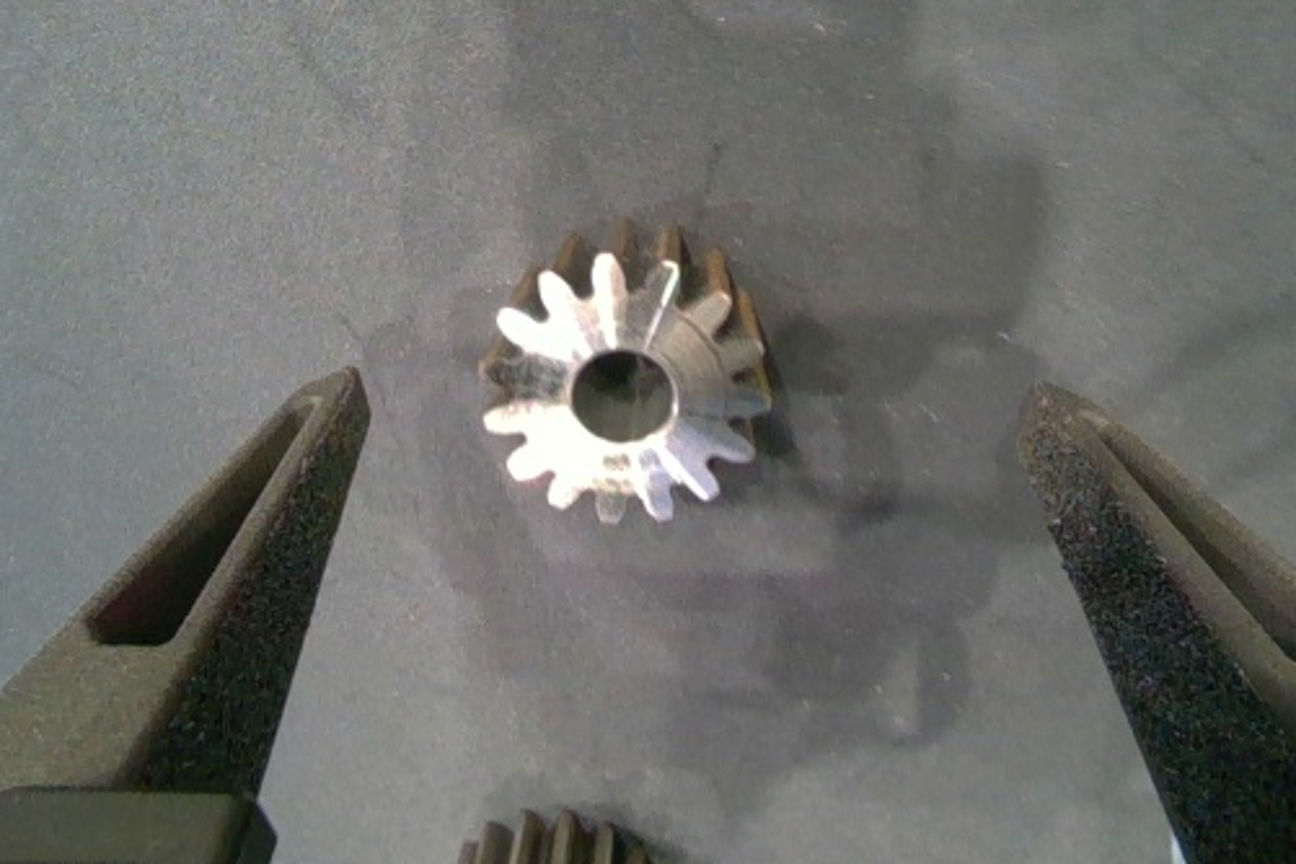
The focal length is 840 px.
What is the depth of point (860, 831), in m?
0.195
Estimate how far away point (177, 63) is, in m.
0.130
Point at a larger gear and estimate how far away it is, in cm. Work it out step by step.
Pixel: (624, 404)
Edge pixels: (496, 377), (769, 402)
Span in the image = √((769 − 496)² + (402 − 377)²) = 274 px
Actual span ≈ 4.0 cm
Distance from the camera = focal length × actual span / span in the image = 840 × 4.0 / 274 = 12.3 cm
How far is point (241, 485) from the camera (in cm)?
9.7
